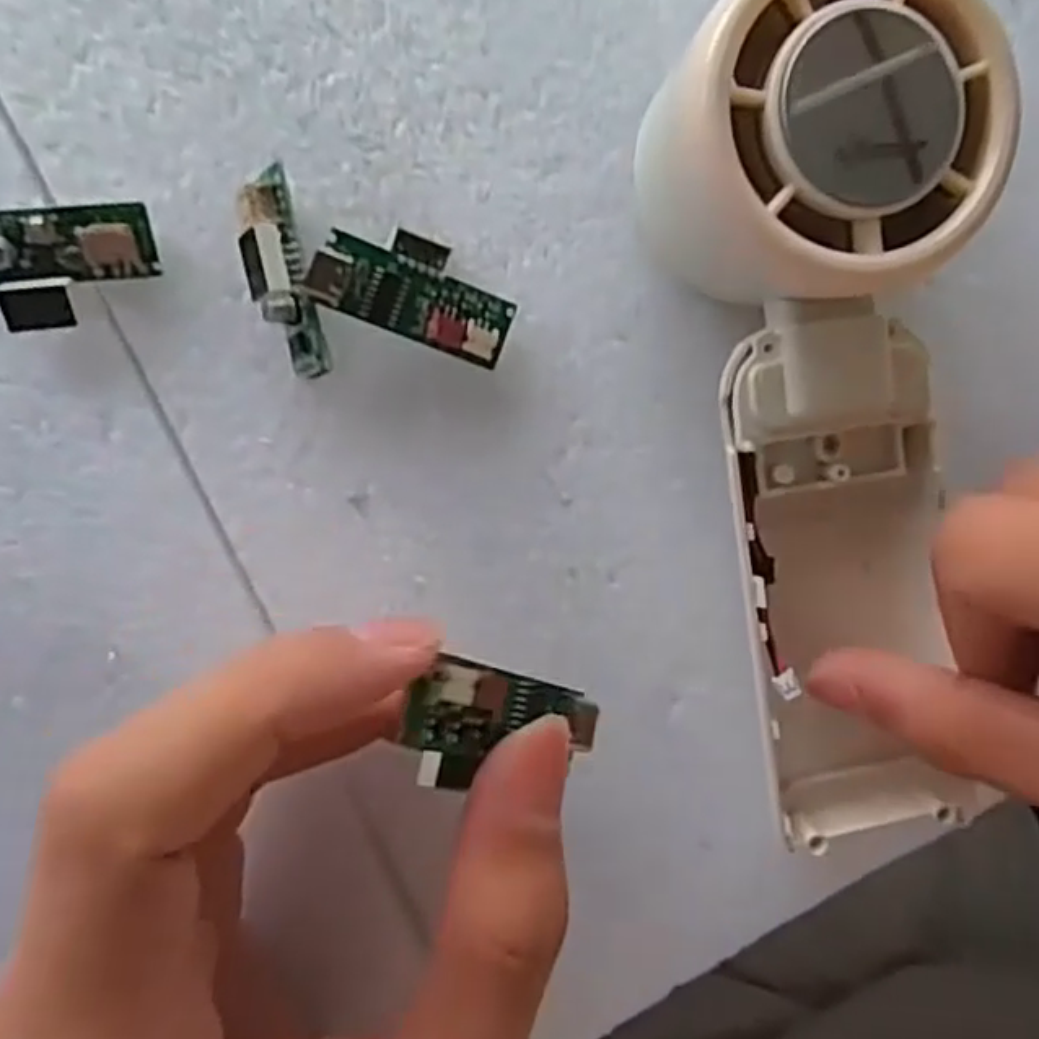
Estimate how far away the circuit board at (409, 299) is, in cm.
18.7
